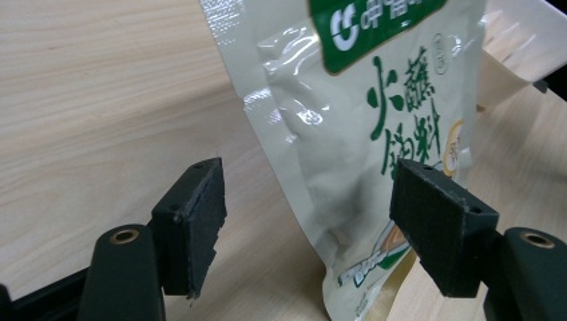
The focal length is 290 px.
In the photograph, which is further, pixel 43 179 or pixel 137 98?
pixel 137 98

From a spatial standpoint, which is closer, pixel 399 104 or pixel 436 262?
pixel 436 262

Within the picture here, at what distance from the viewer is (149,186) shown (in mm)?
148

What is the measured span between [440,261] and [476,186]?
8.46 inches

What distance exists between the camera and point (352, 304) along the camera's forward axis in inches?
5.46

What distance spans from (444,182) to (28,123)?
0.612 ft

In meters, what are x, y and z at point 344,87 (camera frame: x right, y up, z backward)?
(0.020, 0.024, -0.097)

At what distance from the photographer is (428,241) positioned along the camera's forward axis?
0.08 metres

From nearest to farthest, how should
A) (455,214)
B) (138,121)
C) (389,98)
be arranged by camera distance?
(455,214)
(389,98)
(138,121)

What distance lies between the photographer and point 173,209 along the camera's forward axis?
0.07m

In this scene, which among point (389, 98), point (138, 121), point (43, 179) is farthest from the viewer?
point (138, 121)

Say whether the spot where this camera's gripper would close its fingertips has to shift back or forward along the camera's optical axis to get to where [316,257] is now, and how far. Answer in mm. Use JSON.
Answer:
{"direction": "forward", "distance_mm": 46}

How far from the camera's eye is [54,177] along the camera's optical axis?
13.5cm

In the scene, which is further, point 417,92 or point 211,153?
point 211,153

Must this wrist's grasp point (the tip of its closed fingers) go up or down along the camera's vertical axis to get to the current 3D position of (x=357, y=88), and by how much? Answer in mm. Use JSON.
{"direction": "up", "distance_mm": 32}

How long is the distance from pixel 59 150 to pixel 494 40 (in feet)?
1.61

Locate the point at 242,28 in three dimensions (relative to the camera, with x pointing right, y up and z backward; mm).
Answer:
(-9, 28, -60)

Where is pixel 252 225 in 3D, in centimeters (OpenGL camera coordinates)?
(-1.7, -3.5, -15.6)

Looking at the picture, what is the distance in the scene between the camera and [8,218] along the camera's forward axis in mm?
121

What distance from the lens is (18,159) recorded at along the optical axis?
0.440 feet

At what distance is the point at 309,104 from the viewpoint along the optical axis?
0.276 ft

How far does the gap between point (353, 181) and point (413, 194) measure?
0.084 feet

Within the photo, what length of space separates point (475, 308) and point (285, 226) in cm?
13.1

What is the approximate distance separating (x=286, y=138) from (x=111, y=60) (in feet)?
0.55

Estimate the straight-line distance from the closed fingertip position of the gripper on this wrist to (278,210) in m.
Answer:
0.06

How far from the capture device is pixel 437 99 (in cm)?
12.9

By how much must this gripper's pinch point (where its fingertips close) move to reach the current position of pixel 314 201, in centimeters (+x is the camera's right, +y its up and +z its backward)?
(0.0, -0.5, 2.1)
